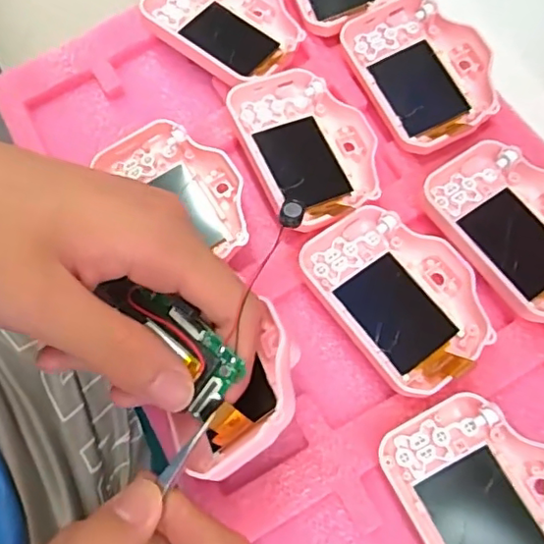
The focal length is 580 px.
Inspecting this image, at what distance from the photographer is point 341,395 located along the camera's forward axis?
26.3cm

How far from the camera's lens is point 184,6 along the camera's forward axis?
1.072ft

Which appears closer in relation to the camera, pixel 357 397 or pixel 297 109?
pixel 357 397

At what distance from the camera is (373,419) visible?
0.25 meters

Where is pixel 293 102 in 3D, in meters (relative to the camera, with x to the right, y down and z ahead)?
(0.011, -0.088, 0.302)

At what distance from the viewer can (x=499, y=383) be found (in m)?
0.25

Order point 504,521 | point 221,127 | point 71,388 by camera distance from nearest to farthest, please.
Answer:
point 504,521
point 221,127
point 71,388

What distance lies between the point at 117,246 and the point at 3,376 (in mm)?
304

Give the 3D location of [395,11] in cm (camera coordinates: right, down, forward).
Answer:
(6.6, -13.9, 30.8)

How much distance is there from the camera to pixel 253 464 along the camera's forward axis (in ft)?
0.83

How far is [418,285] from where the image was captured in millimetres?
267

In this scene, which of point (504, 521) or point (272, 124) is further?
point (272, 124)

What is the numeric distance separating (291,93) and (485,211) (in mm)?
115

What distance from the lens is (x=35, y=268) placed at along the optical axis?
0.622ft

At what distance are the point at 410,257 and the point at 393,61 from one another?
11.0cm

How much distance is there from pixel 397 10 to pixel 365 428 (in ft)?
0.71

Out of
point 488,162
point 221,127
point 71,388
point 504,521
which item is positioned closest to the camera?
point 504,521

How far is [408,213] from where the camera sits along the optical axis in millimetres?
281

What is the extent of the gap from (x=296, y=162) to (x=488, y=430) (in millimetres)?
152

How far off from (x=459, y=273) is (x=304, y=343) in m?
0.08

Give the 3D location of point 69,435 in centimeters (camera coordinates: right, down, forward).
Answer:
(-15.8, 12.7, 45.1)

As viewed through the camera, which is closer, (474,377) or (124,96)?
(474,377)

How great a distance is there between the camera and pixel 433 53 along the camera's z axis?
304 millimetres
